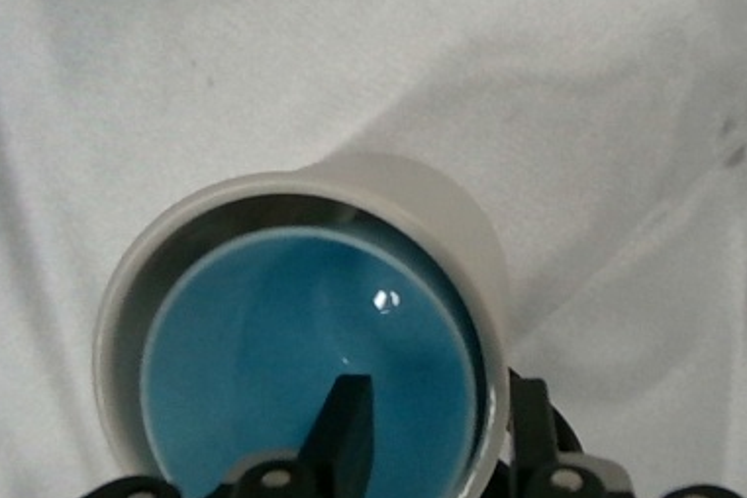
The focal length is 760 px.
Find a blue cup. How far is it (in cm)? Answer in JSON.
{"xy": [287, 308], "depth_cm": 19.6}
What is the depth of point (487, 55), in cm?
24.0
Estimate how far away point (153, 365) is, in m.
0.17
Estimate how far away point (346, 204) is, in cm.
16.4
